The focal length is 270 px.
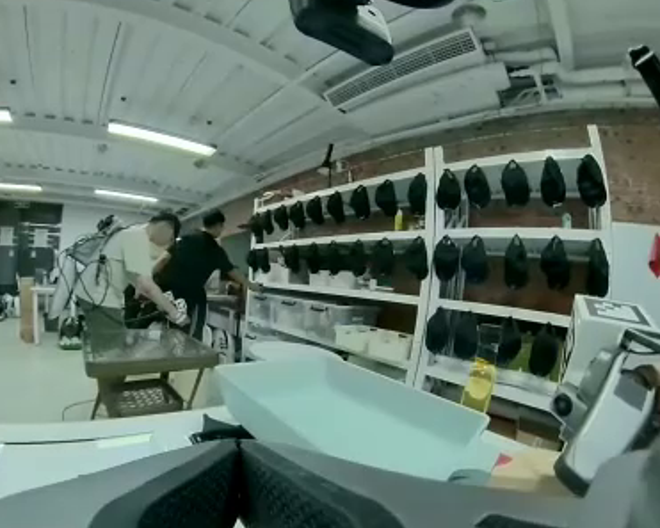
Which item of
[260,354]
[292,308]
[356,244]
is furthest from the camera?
[292,308]

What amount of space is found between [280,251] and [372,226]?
955 millimetres

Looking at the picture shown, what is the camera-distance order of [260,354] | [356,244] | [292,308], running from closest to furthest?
[260,354] < [356,244] < [292,308]

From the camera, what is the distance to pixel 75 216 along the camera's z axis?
12.432 ft

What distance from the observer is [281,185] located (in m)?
4.124

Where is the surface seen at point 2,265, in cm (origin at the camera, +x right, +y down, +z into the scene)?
(-611.7, -29.5, 269.4)

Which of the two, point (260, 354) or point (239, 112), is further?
point (239, 112)

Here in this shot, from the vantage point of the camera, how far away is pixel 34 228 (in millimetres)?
3193

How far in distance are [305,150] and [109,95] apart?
255.7cm

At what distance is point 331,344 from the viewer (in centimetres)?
220.4

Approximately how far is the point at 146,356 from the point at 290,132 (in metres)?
3.297

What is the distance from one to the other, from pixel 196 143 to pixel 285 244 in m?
1.619

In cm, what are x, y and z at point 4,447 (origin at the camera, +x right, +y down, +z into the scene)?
(-37.9, 22.0, 11.6)

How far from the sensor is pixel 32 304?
2.036 m

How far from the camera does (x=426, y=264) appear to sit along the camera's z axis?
6.009ft

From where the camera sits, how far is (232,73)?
7.416 ft

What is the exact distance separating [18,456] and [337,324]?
2.157 meters

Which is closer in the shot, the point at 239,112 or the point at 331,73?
the point at 331,73

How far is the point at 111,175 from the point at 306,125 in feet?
12.446

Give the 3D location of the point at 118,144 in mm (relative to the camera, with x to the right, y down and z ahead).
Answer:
(-2840, -1889, 2965)

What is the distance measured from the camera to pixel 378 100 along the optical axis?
92.06 inches

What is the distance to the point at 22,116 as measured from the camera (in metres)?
1.739

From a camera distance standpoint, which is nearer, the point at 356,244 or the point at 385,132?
the point at 356,244
